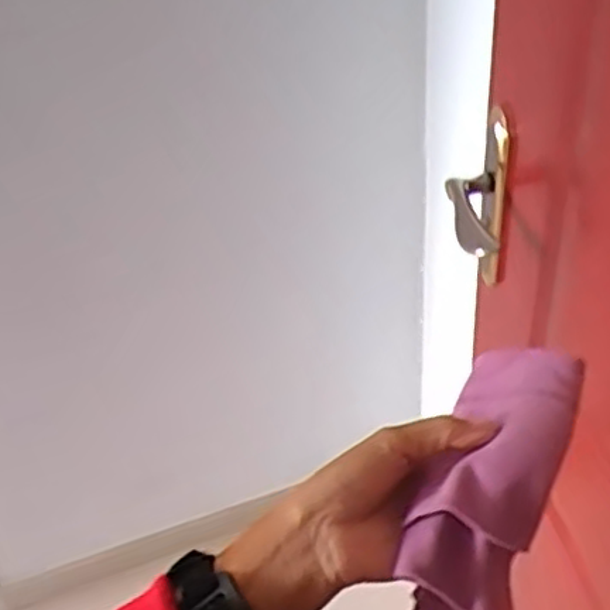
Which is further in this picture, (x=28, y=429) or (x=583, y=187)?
(x=28, y=429)

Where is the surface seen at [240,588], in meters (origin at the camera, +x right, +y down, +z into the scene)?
(-0.031, 0.138, 0.395)

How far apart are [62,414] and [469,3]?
0.916 m

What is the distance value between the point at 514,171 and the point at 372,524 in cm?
50.9

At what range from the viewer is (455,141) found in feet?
4.094

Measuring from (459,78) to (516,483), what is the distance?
88.3cm

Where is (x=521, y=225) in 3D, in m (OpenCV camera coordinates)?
(0.227, -0.083, 0.863)

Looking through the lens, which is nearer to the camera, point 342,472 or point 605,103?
point 342,472

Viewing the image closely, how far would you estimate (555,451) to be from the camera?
403 millimetres

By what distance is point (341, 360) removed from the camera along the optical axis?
1501 mm

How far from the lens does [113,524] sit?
1527 millimetres

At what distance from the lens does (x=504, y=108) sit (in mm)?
799

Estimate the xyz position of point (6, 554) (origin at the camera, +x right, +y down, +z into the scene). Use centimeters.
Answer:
(-55.1, 46.0, 149.3)

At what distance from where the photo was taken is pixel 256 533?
41.1 cm

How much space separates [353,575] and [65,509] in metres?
1.210

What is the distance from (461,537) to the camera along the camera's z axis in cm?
39.2

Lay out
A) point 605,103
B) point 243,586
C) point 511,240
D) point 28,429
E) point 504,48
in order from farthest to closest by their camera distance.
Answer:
point 28,429 > point 511,240 > point 504,48 > point 605,103 > point 243,586

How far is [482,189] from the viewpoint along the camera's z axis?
2.724 ft

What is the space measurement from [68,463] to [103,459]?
63 mm

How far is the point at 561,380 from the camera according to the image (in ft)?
1.395

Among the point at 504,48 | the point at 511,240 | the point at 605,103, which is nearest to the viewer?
the point at 605,103

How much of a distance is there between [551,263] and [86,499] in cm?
106.0

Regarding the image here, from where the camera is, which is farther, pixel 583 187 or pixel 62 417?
pixel 62 417
